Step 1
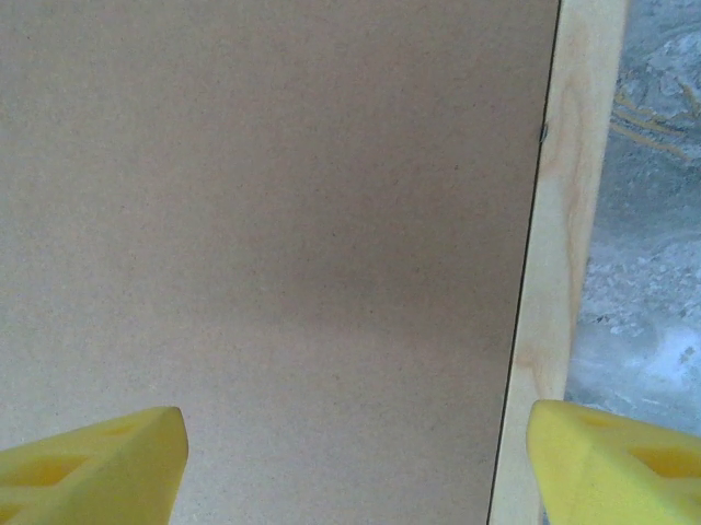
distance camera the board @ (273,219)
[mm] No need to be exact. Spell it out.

One hundred forty-four millimetres

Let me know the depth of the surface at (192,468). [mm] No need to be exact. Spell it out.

One hundred sixty-one millimetres

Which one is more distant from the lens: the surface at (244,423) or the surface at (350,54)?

The surface at (244,423)

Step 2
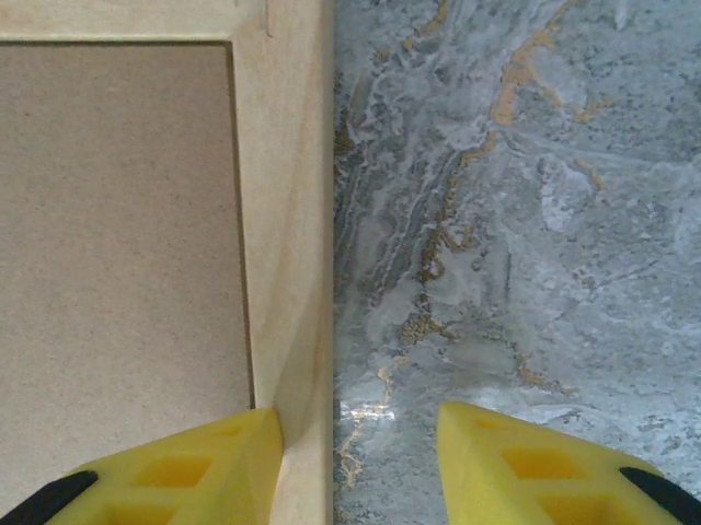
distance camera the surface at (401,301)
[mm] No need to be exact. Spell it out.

Ninety-eight millimetres

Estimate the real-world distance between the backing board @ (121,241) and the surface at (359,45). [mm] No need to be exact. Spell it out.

Sixty-four millimetres

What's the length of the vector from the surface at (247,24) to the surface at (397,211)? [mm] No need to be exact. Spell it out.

Forty-six millimetres

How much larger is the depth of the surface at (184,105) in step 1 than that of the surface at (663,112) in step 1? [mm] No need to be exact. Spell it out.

Twenty-six millimetres

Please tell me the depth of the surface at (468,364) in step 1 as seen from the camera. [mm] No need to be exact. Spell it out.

One hundred forty millimetres

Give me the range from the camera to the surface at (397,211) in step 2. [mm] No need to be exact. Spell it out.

Ninety-two millimetres

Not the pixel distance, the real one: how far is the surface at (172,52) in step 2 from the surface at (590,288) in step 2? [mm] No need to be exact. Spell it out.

Ninety-eight millimetres

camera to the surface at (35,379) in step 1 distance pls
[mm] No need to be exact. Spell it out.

One hundred seventy-two millimetres

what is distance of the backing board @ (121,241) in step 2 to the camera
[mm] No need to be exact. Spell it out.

Ninety-two millimetres

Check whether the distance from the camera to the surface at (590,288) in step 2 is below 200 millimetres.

Yes

